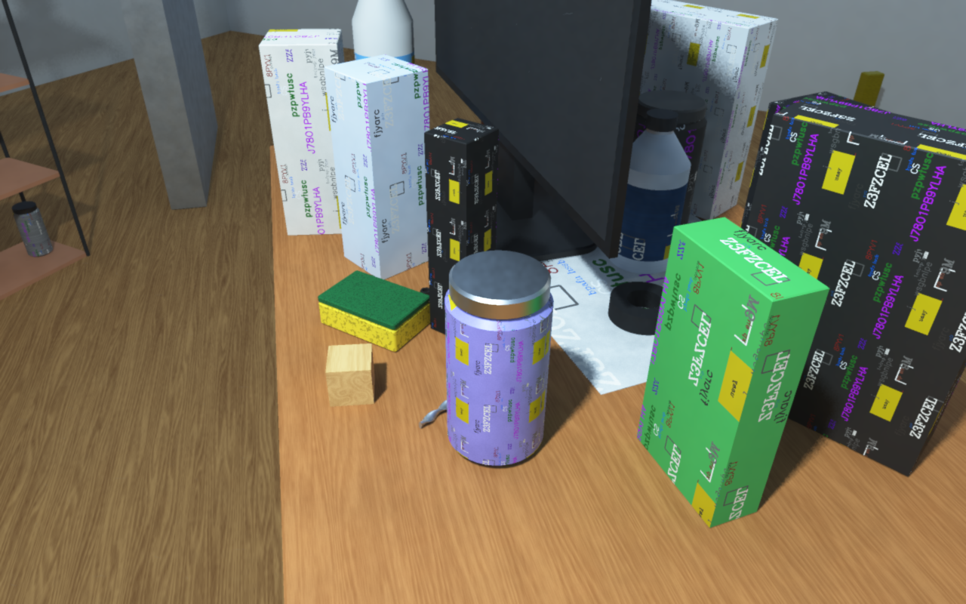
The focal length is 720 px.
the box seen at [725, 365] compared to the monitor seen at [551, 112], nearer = The box.
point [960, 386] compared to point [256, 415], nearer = Point [960, 386].
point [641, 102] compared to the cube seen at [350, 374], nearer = The cube seen at [350, 374].
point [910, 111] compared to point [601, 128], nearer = Point [601, 128].
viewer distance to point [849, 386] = 52.1 centimeters.
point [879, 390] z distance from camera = 50.6 centimeters.
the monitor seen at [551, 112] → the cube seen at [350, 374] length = 29.2 centimeters.
